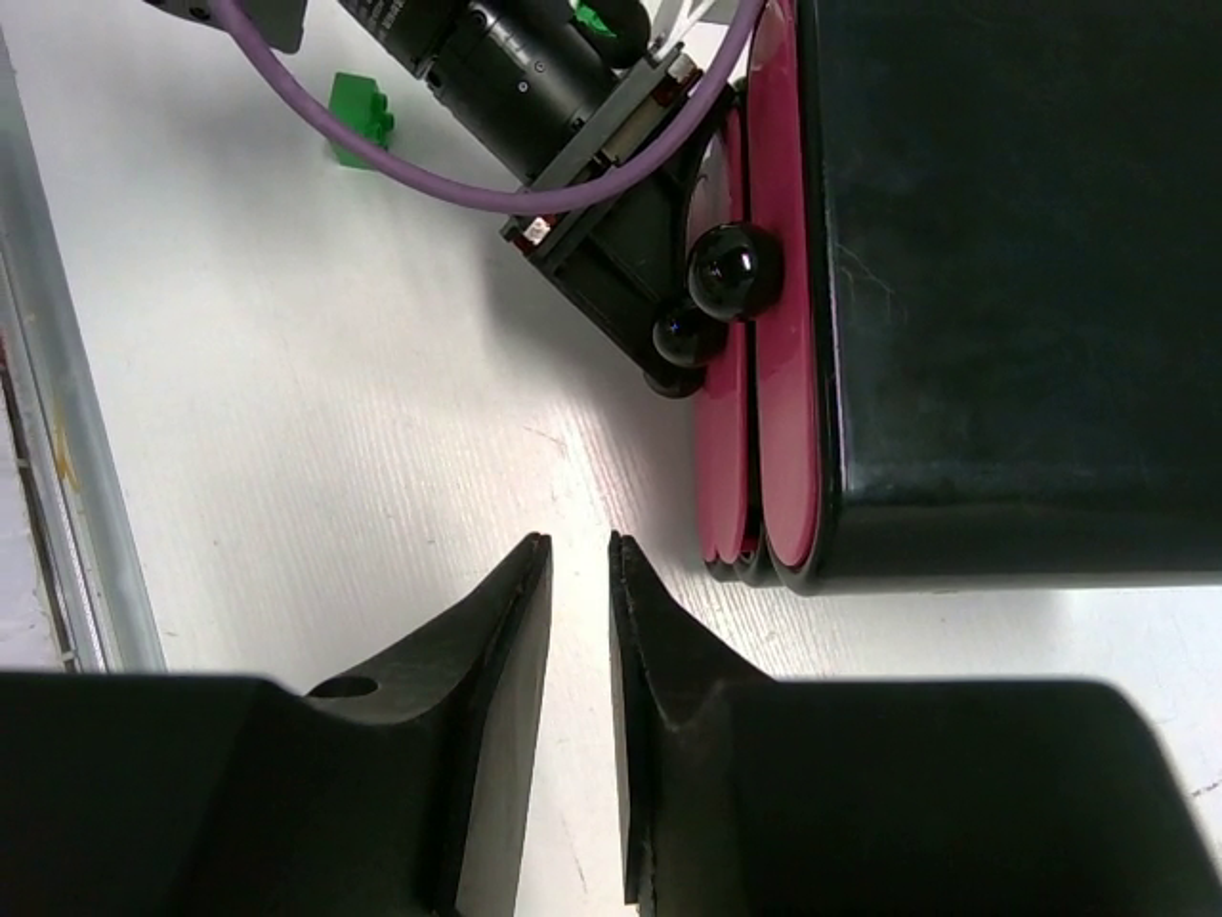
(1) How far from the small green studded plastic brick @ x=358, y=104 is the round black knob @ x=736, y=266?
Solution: 24.0 cm.
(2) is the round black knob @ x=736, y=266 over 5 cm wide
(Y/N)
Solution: N.
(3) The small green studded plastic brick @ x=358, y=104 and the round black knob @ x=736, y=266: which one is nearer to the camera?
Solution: The round black knob.
